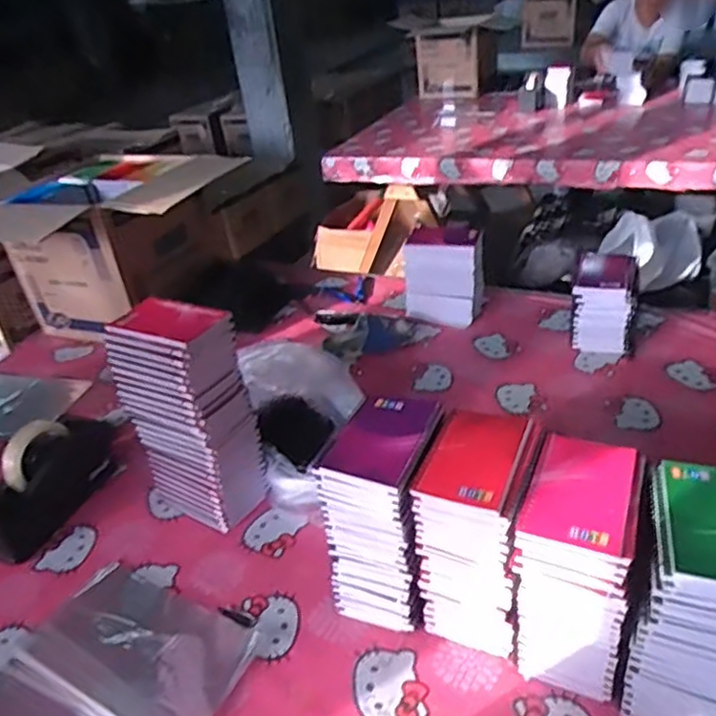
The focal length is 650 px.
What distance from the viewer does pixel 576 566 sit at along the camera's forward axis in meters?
0.54

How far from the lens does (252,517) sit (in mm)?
887

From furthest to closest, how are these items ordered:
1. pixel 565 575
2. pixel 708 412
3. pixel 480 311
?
pixel 480 311 → pixel 708 412 → pixel 565 575

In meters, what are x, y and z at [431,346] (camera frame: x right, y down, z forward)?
(0.138, -0.023, 1.228)

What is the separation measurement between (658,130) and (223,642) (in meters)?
2.42

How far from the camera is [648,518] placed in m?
0.55

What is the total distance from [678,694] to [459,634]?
21.3 centimetres

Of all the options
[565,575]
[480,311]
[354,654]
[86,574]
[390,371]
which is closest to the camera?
[565,575]

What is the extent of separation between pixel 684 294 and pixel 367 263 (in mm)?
1281

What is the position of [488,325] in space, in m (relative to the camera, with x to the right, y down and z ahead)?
(0.256, -0.065, 1.281)

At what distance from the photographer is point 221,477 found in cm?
84.5

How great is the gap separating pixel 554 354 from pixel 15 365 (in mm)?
1057

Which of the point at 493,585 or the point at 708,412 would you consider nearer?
the point at 493,585

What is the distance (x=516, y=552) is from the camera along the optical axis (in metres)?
0.57

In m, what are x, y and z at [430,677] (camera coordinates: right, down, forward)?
(0.074, 0.326, 0.664)

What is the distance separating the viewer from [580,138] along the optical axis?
2400 millimetres

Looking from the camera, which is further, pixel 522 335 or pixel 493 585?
pixel 522 335

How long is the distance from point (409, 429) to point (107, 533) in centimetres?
51.4

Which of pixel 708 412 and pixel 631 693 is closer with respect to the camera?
pixel 631 693

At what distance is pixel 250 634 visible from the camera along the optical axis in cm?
73.1

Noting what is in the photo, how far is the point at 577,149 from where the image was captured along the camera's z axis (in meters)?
2.35

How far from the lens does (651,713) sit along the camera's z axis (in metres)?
0.59

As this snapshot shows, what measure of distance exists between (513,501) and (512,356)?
62.4cm
